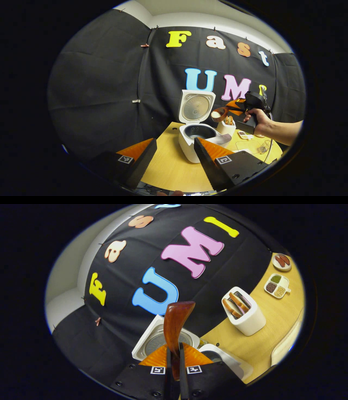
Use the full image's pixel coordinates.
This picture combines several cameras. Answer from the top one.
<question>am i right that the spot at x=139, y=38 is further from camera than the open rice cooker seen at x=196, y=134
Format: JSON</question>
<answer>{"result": true}</answer>
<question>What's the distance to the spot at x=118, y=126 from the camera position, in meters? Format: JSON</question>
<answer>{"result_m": 0.675}</answer>
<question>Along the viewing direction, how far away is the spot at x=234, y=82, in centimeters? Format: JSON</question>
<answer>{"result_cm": 75.9}</answer>
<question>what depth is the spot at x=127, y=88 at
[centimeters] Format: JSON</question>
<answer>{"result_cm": 75.5}</answer>
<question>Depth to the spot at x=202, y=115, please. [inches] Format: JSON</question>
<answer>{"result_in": 23.6}</answer>
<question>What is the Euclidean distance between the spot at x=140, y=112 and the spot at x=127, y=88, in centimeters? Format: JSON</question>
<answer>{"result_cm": 36.4}</answer>
